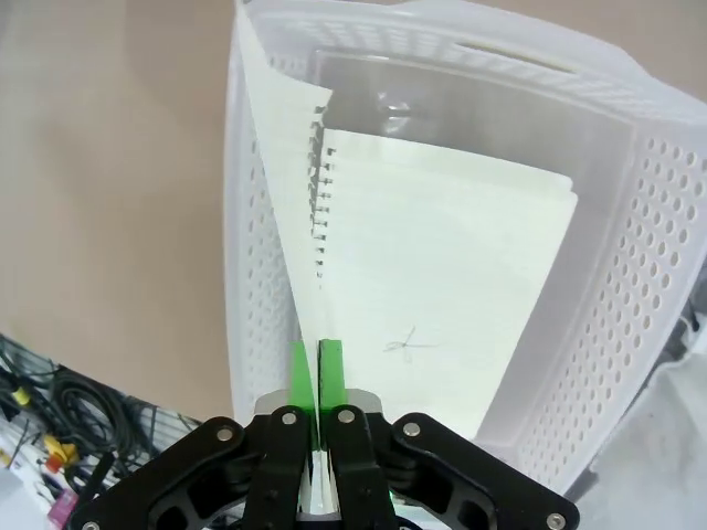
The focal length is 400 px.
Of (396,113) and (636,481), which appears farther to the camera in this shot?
(636,481)

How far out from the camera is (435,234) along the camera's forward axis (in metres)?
0.224

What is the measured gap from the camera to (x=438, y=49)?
6.08 inches

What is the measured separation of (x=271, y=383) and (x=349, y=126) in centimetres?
16.2

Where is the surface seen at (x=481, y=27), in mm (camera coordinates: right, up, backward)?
(44, 86, -116)

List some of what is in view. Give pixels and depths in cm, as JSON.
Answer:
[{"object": "white basket", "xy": [652, 254], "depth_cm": 16.2}]

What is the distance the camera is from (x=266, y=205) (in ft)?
0.596

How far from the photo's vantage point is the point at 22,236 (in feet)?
0.921

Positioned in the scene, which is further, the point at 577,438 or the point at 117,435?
the point at 117,435

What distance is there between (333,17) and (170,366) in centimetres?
29.3

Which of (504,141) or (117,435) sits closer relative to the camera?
(504,141)

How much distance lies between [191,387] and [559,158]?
324 millimetres

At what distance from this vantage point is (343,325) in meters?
0.260

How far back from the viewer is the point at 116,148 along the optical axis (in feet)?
0.758

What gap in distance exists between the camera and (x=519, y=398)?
0.266 metres

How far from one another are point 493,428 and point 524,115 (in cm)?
22.5

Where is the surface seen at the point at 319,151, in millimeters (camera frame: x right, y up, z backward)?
(-19, 67, -213)

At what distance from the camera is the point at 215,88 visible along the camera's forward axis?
206 millimetres
